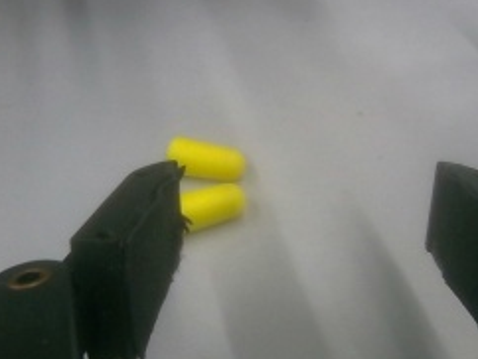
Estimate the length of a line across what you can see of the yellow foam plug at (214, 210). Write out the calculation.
Real span ~ 1.1 cm
Edge pixels: (209, 188), (218, 224)
Apparent span = sqrt((218 - 209)**2 + (224 - 188)**2) = 37 px
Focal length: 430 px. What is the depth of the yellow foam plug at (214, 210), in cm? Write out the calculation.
Distance from the camera = focal length * real span / apparent span = 430 * 1.1 / 37 = 12.8 cm
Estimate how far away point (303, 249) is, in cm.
12.8
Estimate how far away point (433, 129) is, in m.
0.153
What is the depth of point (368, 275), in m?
0.122
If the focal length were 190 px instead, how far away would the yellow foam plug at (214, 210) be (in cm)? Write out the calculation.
Distance from the camera = focal length * real span / apparent span = 190 * 1.1 / 37 = 5.6 cm
